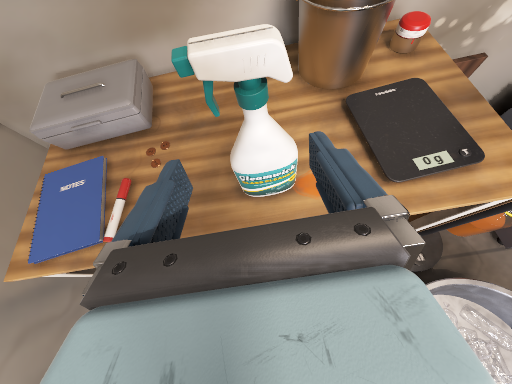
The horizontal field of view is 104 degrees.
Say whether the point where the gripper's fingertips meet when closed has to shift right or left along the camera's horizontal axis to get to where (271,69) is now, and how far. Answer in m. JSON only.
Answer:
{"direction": "right", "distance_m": 0.021}

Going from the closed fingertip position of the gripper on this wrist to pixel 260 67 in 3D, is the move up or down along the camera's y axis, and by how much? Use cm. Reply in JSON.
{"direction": "up", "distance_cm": 8.2}

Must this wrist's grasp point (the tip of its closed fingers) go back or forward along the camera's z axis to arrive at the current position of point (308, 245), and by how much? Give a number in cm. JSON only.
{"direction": "back", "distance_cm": 9.2}

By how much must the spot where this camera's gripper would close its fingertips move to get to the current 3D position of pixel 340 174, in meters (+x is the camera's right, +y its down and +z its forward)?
(0.049, 0.014, -0.054)

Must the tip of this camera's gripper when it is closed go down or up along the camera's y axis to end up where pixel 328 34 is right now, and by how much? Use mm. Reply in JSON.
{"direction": "up", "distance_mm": 266}

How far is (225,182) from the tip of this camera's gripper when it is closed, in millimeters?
267

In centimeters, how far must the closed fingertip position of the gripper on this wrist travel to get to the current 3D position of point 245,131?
10.2

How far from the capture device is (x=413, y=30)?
1.429 feet

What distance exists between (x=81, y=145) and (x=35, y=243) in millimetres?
246

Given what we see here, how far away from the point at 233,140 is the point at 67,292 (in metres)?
0.91

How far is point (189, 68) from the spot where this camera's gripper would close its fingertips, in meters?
0.09

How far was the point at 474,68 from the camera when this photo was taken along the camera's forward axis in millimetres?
705

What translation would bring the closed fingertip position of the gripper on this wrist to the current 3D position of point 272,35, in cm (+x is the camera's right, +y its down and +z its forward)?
(2.0, -9.7, 0.1)

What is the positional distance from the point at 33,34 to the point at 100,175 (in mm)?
374

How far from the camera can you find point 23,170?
0.71m

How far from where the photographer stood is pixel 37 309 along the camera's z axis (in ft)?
2.21

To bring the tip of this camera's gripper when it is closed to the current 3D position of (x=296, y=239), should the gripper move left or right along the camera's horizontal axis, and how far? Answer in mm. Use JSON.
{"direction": "right", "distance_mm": 20}

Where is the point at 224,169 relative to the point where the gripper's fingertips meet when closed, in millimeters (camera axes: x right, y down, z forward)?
(-60, -26, 273)

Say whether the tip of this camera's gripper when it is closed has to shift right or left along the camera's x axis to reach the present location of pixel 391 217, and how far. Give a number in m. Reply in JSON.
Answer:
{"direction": "right", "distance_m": 0.057}

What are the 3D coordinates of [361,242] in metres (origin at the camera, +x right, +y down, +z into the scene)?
(0.030, 0.014, 0.057)
